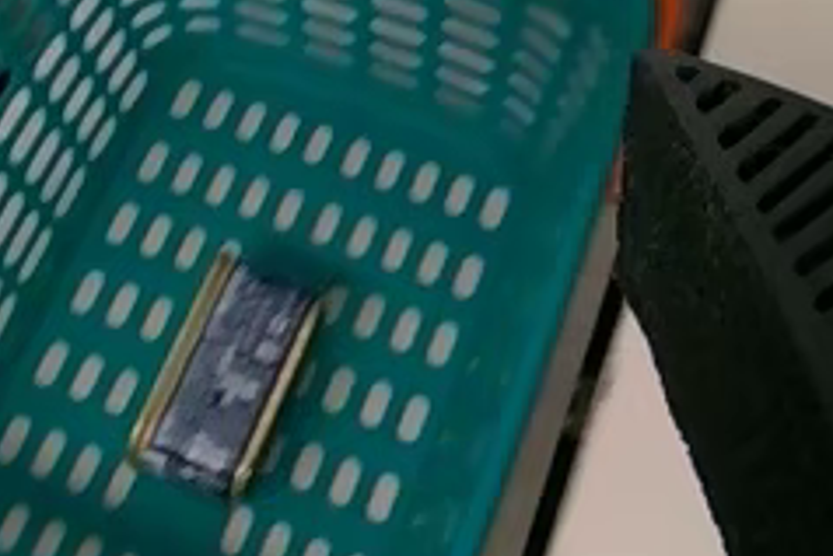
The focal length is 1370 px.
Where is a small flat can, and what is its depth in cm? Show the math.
Position in the image: (222, 372)
Opposite edges: (180, 482), (272, 278)
Size in the image = sqrt((272 - 180)**2 + (482 - 278)**2) = 224 px
Physical size ~ 9.5 cm
Distance = focal length * physical size / size in the image = 1370 * 9.5 / 224 = 58.1 cm
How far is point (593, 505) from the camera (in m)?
0.39
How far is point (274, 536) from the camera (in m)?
0.60
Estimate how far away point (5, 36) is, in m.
0.57
